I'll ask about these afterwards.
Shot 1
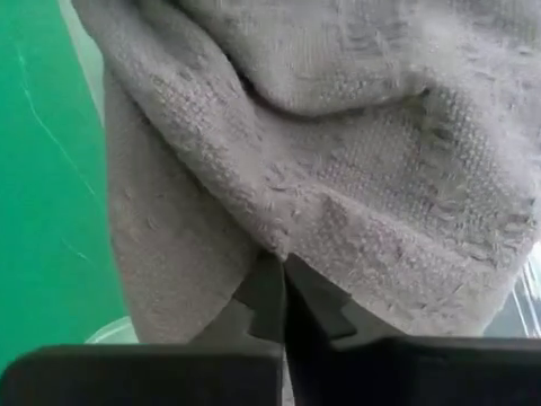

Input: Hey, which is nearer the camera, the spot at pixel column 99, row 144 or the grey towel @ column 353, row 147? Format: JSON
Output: {"answer": "grey towel @ column 353, row 147"}
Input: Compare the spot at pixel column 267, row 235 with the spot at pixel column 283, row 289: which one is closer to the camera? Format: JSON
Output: {"answer": "spot at pixel column 283, row 289"}
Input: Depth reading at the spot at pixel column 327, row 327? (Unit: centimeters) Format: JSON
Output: {"answer_cm": 6.5}
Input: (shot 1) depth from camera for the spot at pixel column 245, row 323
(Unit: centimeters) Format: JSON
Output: {"answer_cm": 6.5}
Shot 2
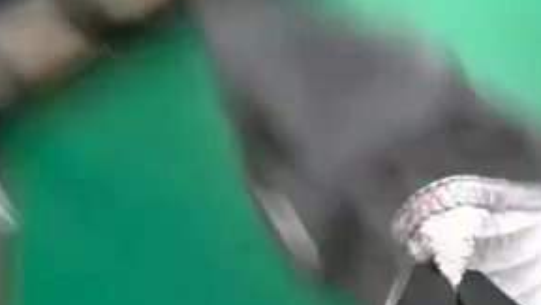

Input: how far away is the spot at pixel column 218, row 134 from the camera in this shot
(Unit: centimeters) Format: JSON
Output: {"answer_cm": 50.2}
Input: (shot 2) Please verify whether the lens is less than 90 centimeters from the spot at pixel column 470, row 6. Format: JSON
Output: {"answer": true}
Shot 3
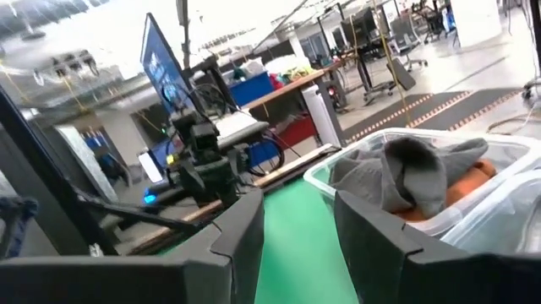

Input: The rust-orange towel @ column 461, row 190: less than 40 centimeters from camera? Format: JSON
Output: {"answer": true}
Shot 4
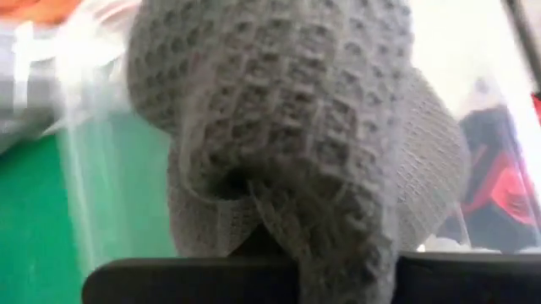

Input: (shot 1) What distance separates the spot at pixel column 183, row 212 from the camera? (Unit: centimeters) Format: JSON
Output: {"answer_cm": 10.8}
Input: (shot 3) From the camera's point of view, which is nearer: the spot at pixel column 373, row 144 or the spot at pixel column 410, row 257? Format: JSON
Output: {"answer": "spot at pixel column 410, row 257"}
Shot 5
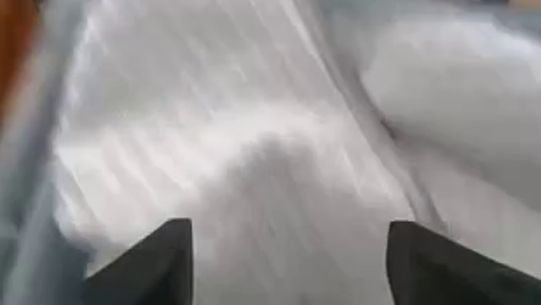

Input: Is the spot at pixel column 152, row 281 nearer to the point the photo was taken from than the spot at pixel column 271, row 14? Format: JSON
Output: {"answer": true}
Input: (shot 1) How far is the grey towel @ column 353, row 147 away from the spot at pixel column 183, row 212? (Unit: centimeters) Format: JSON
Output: {"answer_cm": 5.7}
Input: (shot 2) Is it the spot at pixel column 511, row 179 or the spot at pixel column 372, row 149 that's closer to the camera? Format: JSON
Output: {"answer": "spot at pixel column 511, row 179"}
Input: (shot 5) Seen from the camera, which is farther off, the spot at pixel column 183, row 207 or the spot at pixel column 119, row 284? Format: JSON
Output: {"answer": "spot at pixel column 183, row 207"}
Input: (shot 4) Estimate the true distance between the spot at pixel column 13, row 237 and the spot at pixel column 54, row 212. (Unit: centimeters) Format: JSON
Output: {"answer_cm": 3.5}
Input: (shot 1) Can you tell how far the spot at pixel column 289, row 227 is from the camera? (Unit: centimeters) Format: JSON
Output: {"answer_cm": 10.5}
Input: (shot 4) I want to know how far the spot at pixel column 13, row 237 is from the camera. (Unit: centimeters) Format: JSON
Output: {"answer_cm": 23.0}
